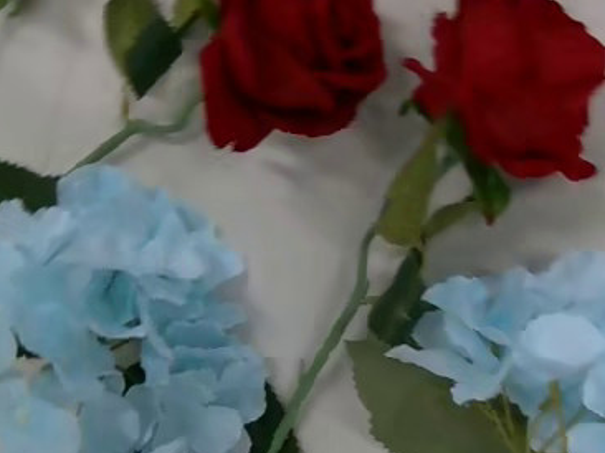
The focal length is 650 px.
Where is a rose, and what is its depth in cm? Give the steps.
Location: (301, 37)
Opposite edges: (205, 47), (379, 28)
Apparent span = √((379 - 205)² + (47 - 28)²) = 175 px
Real span ≈ 7.3 cm
Distance from the camera = focal length × real span / apparent span = 650 × 7.3 / 175 = 27.1 cm
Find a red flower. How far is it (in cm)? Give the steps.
Location: (518, 83)
Opposite edges: (439, 15), (581, 133)
Apparent span = √((581 - 439)² + (133 - 15)²) = 185 px
Real span ≈ 7.0 cm
Distance from the camera = focal length × real span / apparent span = 650 × 7.0 / 185 = 24.6 cm
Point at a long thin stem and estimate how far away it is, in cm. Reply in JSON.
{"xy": [361, 281], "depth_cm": 31.7}
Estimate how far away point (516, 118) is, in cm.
23.8
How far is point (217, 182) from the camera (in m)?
0.341
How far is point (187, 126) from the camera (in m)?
0.344
